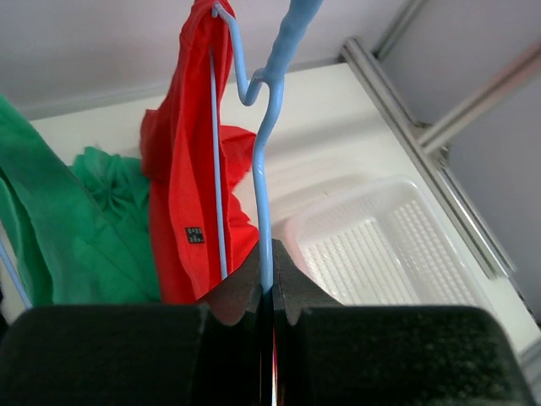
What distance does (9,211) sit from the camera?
286mm

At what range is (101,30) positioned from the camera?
19.46 inches

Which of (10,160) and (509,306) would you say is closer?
(10,160)

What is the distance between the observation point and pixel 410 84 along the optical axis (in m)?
0.813

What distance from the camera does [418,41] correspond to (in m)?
0.759

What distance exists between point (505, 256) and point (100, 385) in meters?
0.794

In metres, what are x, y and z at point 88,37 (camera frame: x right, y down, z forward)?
(-0.278, -0.257, 0.495)

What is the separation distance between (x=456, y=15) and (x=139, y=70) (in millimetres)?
636

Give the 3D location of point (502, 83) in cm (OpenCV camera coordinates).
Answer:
(36.8, -20.0, 52.4)

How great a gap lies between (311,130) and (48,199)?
48.8 cm

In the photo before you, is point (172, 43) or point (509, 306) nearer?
point (172, 43)

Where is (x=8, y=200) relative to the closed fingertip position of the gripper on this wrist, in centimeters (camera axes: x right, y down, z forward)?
(-22.5, -2.3, 13.3)

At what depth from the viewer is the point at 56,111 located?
568mm

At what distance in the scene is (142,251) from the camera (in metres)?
0.477

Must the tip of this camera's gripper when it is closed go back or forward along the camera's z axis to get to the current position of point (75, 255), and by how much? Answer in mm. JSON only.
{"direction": "forward", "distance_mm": 253}

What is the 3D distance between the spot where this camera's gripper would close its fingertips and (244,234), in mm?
383

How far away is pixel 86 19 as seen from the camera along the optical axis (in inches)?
18.48

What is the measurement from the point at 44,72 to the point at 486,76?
79.9 centimetres

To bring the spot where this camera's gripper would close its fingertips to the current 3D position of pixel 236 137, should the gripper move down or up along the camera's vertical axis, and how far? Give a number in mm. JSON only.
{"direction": "up", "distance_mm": 141}

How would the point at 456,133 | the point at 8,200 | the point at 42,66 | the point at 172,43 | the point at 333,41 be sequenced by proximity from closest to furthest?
the point at 8,200, the point at 42,66, the point at 172,43, the point at 456,133, the point at 333,41

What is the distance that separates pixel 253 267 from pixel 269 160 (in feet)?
1.772

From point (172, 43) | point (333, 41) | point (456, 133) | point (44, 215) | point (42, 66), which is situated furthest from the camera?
point (333, 41)

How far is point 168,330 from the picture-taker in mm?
33

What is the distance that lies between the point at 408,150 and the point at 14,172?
0.690 meters

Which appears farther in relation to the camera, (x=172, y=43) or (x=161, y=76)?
(x=161, y=76)

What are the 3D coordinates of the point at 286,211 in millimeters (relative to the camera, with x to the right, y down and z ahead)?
(25, 5, 605)

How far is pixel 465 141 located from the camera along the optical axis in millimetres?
707
